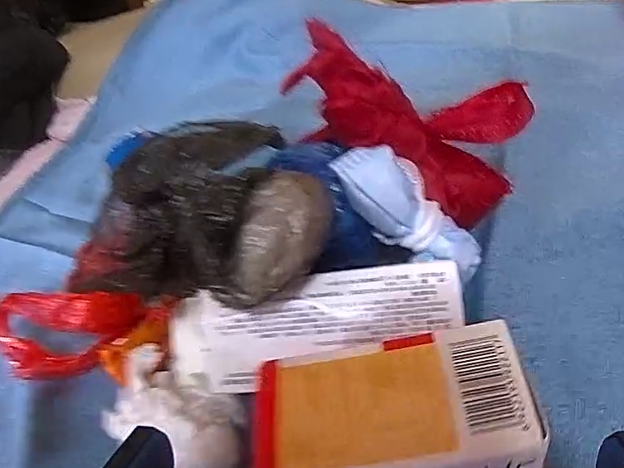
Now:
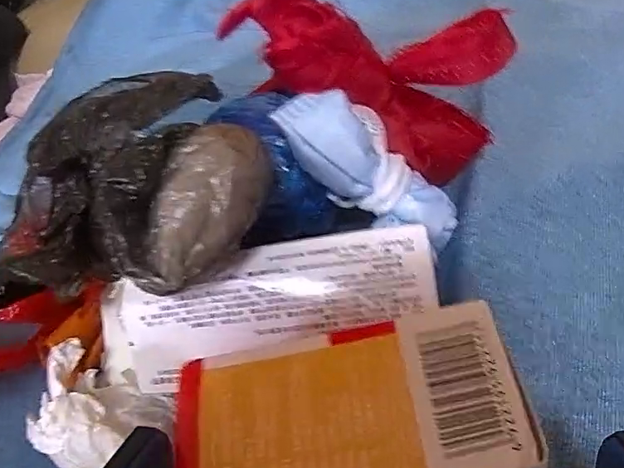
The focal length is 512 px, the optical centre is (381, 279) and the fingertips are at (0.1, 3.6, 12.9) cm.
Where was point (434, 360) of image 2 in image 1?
[463, 363]
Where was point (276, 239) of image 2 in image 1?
[331, 268]
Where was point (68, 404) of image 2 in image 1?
[150, 397]
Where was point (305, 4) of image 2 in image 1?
[358, 69]
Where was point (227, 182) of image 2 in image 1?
[303, 220]
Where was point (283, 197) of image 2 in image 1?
[337, 233]
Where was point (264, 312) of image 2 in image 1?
[322, 327]
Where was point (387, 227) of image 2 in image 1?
[424, 262]
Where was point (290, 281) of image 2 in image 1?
[345, 303]
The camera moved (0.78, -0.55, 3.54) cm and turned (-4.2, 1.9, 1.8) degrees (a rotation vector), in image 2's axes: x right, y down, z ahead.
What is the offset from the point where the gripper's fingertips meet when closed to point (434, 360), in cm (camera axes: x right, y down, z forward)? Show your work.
In image 1: (463, 363)
Lens distortion: small
Corrected for the turn = (463, 363) rotated by (4.2, -1.9, -1.8) degrees = (447, 322)
Parallax in y = 322 − 360 = -38 px
Pixels from centre = 322 − 279 = 43 px
Depth = (focal length × move down − pixels from centre × move ahead) ÷ parallax = (512 × (-0.55) − 43 × 3.54) ÷ (-38) = (-281.6 − 152.22) ÷ (-38) = -433.82 ÷ (-38) = 11.4 cm
Right of the camera = (x − centre x) × depth ÷ focal length = (434 − 381) × 11.4 ÷ 512 = 1.2 cm
Down from the camera = (y − centre y) × depth ÷ focal length = (360 − 279) × 11.4 ÷ 512 = 1.8 cm
From the fingertips = (right, down, depth) − fingertips = (1.2, 1.8, 11.4) − (0.1, 3.6, 12.9) = (1.1, -1.8, -1.5) cm
Is that point where the fingertips would close? no
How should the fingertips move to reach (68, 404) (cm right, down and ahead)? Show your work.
In image 1: (150, 397)
Lens distortion: too large to triangulate
Depth ≈ 13.7 cm
Right of the camera ≈ -9.9 cm
Down from the camera ≈ 4.0 cm
From the fingertips = (right, down, depth) − fingertips = (-9.9, 4.0, 13.7) − (0.1, 3.6, 12.9) = (-10.0, 0.4, 0.8) cm
Is that point where the fingertips would close? no
